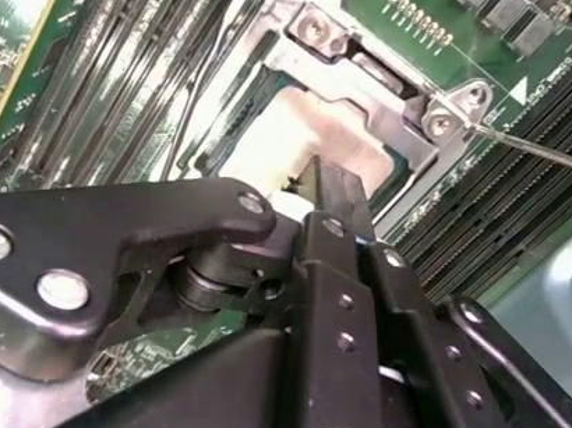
Guess how far the spot at (159, 141) is from the lens.
A) 51 mm
B) 172 mm
C) 94 mm
Answer: B) 172 mm
I need to know which of the spot at (293, 398) and the spot at (200, 4) is farther from the camera.
A) the spot at (200, 4)
B) the spot at (293, 398)
Answer: A) the spot at (200, 4)
what is distance between the spot at (197, 286) and the spot at (293, 398)
A) 69 mm
B) 107 mm
C) 44 mm
Answer: C) 44 mm
Estimate depth: the spot at (408, 287).
A) 478 mm
B) 236 mm
C) 965 mm
D) 117 mm
Answer: D) 117 mm
how far behind the spot at (83, 294), depth-wise, is the spot at (230, 53)?
A) 131 mm
B) 191 mm
C) 89 mm
D) 61 mm
Answer: C) 89 mm
